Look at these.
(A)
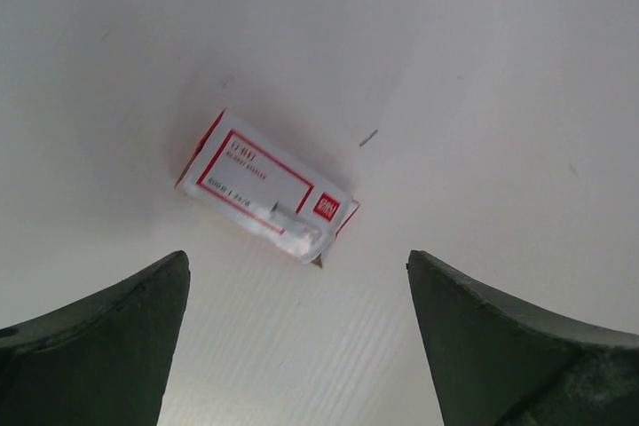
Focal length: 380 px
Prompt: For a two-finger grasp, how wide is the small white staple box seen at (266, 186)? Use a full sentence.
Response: The small white staple box seen at (266, 186) has a width of 3.6 cm.

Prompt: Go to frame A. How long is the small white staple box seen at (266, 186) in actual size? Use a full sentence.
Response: A ruler laid along the small white staple box seen at (266, 186) would read about 7.2 cm.

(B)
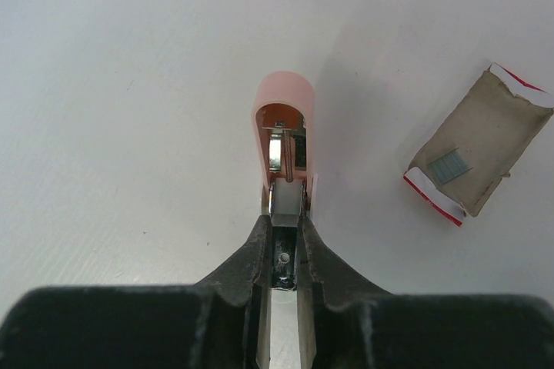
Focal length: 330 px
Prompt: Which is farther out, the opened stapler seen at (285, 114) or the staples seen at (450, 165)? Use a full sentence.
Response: In this photo, of the opened stapler seen at (285, 114) and the staples seen at (450, 165), the more distant one is the staples.

